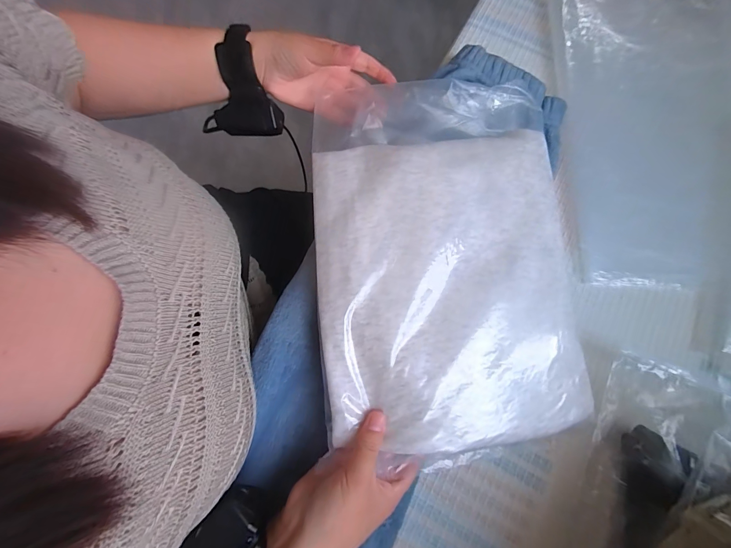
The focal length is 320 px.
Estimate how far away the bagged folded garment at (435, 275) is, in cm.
30.3
